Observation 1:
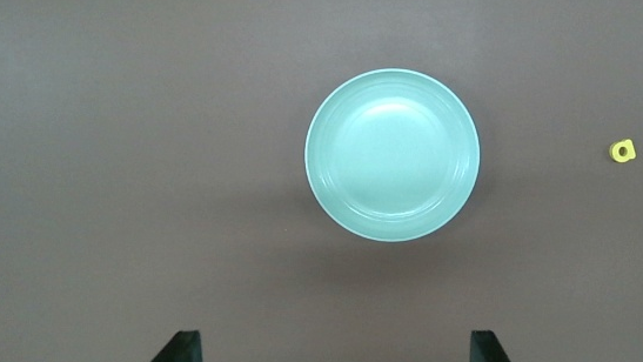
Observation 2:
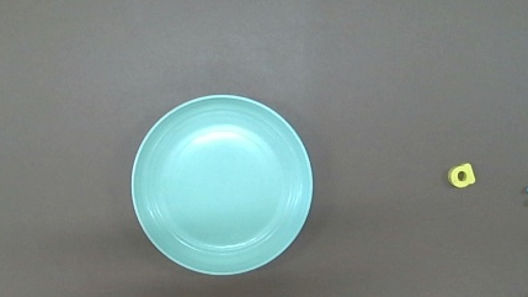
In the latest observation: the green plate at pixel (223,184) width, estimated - 19.8 centimeters
